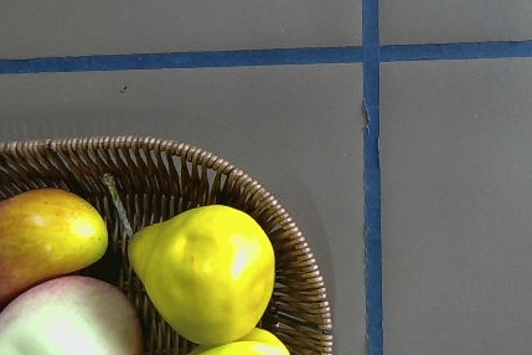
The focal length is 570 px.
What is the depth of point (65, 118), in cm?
37.3
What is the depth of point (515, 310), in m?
0.356
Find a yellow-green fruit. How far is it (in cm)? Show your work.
Pixel: (203, 263)
Endpoints: (181, 214), (242, 336)
Apparent span = sqrt((242 - 181)^2 + (336 - 214)^2) = 136 px
Physical span: about 7.2 cm
Distance = focal length * physical span / apparent span = 570 * 7.2 / 136 = 30.2 cm
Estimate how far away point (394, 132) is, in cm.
35.9
